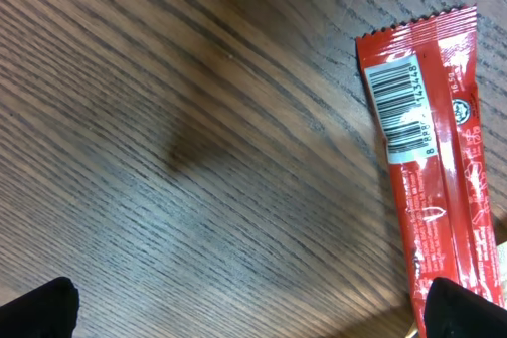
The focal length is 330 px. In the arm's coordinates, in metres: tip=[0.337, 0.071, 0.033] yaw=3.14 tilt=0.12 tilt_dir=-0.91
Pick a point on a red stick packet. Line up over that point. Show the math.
Red stick packet: pixel (416, 55)
Where the gripper would land: (252, 228)
Offset right in the picture ≈ 0.052 m
Offset up in the picture ≈ 0.066 m
Picture right, in the arm's axes = (cos(yaw), sin(yaw)) = (cos(3.14), sin(3.14)) = (-1.000, 0.002)
Picture up, in the arm's axes = (-sin(yaw), cos(yaw)) = (-0.002, -1.000)
Move = offset right × picture right + offset up × picture up = 0.052 × (-1.000, 0.002) + 0.066 × (-0.002, -1.000) = (-0.052, -0.066) m
Target = tip + move = (0.337, 0.071) + (-0.052, -0.066) = (0.285, 0.005) m
Length of the move = √((-0.052)² + (-0.066)²) = 0.084 m
Lined up before moving (within 0.02 m)? 0.084 ≥ 0.02, so no
